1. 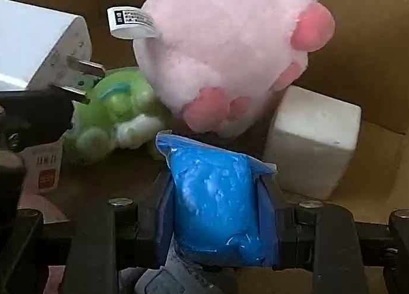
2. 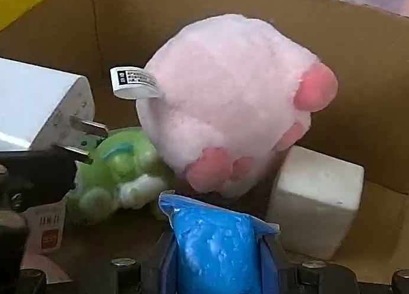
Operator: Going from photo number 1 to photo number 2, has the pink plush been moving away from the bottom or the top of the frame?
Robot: The top.
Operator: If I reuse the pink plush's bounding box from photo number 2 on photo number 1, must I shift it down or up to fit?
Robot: Up.
